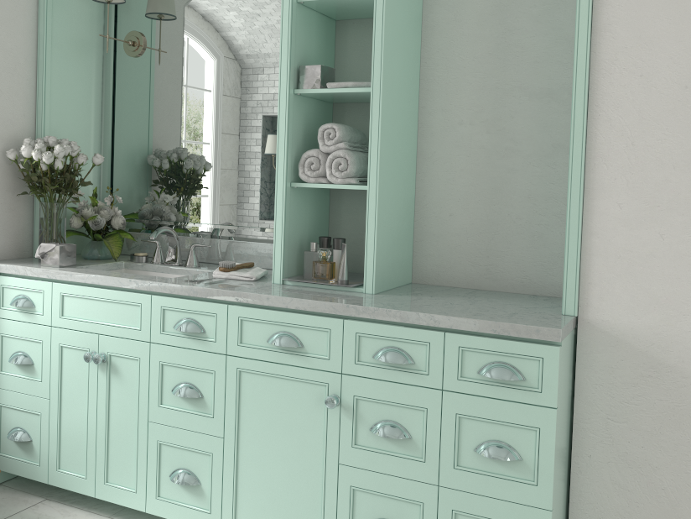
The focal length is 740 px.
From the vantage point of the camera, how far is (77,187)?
380 centimetres

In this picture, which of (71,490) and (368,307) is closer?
(368,307)

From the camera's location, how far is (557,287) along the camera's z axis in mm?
3228

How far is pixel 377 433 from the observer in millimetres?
2818

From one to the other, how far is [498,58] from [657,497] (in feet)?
6.12

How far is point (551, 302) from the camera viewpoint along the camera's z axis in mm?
3082

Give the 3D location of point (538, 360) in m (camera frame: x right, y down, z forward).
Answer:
(0.66, 0.34, 2.57)

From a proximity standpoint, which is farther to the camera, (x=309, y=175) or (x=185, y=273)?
(x=185, y=273)

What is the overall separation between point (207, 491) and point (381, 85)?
73.4 inches

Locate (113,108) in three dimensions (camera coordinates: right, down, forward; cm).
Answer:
(-134, -87, 423)

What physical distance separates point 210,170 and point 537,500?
7.65 feet

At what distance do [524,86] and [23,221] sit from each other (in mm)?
2637

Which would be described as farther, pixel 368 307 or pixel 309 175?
pixel 309 175

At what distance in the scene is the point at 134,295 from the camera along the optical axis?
332cm

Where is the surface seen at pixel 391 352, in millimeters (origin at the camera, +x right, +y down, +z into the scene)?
(169, 342, 2786)

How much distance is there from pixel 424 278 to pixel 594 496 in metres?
1.17

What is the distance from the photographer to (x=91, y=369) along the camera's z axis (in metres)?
3.47

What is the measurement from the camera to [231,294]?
10.1 feet

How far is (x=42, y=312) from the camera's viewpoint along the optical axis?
11.7 ft

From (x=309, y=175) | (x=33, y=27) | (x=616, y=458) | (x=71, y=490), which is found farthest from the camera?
(x=33, y=27)

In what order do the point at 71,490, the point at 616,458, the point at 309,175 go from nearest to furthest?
the point at 616,458 → the point at 309,175 → the point at 71,490

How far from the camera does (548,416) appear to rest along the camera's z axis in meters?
2.57

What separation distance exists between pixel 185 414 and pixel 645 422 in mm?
1842
